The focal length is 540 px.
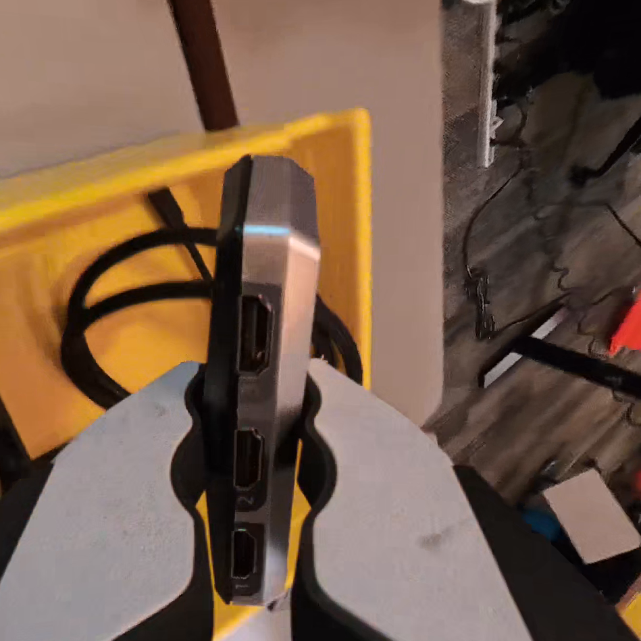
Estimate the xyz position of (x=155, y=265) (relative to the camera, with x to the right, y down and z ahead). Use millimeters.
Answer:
(-84, -25, 270)

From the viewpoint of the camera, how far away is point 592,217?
2443 mm

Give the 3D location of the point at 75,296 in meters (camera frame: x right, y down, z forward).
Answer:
(-0.109, -0.008, 0.233)

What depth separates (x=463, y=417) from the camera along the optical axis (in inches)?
89.32

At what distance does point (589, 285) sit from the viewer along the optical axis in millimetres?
2697

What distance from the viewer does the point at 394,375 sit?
0.462 m

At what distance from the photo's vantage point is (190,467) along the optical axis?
0.310ft

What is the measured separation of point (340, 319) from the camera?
0.791ft

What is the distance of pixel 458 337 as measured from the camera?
2.007 meters

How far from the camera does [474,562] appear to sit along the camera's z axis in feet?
0.246

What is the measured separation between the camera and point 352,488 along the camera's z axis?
87 millimetres
